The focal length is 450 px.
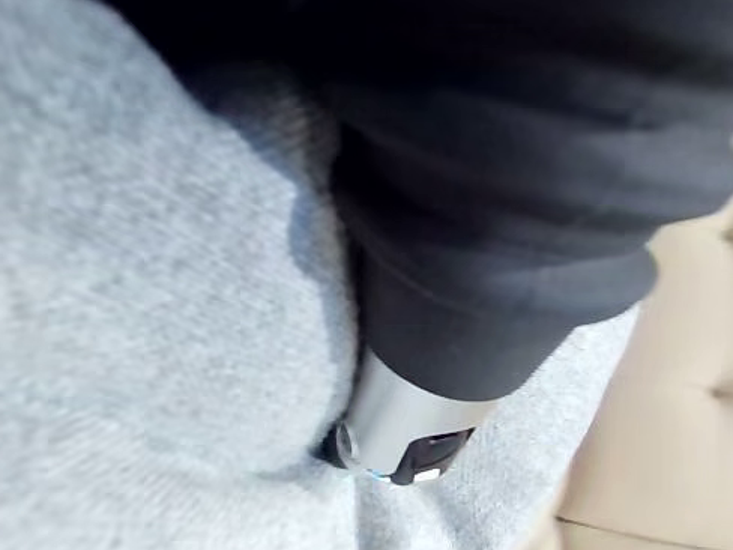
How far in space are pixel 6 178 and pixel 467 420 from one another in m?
0.077

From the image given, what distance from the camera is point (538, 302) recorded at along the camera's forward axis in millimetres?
71

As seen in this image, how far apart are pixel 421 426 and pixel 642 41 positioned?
0.210ft

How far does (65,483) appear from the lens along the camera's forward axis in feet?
0.195

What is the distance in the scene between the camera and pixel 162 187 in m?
0.063

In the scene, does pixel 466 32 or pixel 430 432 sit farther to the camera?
pixel 430 432

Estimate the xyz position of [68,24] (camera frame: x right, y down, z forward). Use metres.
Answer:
(-0.035, -0.030, 0.054)

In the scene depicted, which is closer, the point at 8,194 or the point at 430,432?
the point at 8,194

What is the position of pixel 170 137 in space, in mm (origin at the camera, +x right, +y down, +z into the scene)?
(-27, -19, 63)

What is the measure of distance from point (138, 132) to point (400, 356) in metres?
0.049

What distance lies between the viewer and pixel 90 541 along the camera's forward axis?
2.34 inches

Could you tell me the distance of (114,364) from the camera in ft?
0.207

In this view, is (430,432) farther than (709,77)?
Yes

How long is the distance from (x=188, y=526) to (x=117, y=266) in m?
0.040

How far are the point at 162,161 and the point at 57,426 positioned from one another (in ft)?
0.130

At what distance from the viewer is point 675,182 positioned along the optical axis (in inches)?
2.63

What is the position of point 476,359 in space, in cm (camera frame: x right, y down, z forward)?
(1.7, 1.3, 7.1)

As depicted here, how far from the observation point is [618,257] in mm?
75

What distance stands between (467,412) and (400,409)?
0.039 ft

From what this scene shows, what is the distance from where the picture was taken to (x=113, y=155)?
59mm

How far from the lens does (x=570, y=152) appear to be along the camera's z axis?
6.2 cm
